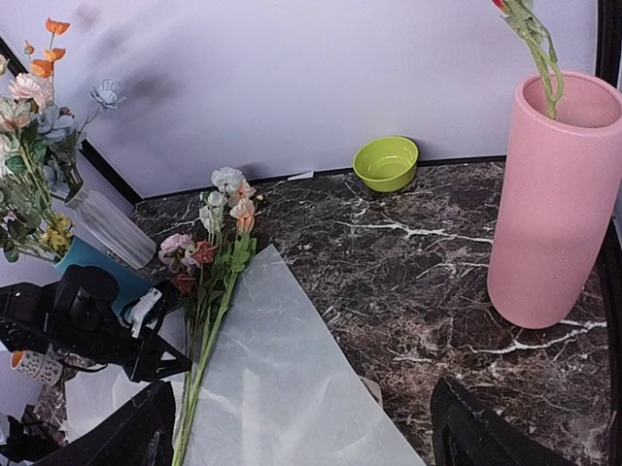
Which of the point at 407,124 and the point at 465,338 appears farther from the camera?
the point at 407,124

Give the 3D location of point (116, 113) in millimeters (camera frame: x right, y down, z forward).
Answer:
(-451, -292, 686)

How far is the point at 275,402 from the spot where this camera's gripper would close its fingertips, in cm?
35.4

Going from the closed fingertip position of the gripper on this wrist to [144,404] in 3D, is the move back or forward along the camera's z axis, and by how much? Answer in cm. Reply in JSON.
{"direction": "back", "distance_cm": 2.0}

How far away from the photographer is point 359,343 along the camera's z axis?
414mm

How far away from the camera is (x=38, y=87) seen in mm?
325

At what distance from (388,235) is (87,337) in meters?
0.45

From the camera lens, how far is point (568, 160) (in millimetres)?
159

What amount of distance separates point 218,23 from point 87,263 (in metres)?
0.47

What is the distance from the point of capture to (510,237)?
25.9 cm

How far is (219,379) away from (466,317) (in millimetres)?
361

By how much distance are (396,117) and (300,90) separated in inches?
6.67

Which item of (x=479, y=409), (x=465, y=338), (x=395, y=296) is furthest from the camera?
(x=395, y=296)

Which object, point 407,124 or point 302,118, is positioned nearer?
point 407,124

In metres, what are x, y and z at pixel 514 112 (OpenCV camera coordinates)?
(0.147, -0.084, 0.188)

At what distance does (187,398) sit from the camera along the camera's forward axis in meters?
0.45

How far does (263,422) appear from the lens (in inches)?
15.31

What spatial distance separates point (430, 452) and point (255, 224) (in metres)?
0.50

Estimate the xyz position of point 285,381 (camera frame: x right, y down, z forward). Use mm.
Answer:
(-22, 197, 415)

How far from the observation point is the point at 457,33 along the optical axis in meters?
0.38

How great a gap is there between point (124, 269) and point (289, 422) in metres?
0.42

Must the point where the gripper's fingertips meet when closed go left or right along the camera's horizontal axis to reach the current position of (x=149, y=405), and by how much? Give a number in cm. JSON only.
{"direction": "left", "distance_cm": 4.2}

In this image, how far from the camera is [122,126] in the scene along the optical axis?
28.40 inches

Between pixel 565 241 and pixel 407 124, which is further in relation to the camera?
pixel 407 124

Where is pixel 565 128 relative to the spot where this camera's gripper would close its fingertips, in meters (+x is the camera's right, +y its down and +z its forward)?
(0.157, -0.115, 0.056)

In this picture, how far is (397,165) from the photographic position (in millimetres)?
561

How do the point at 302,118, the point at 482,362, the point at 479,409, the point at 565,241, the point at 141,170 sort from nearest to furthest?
the point at 479,409, the point at 565,241, the point at 482,362, the point at 302,118, the point at 141,170
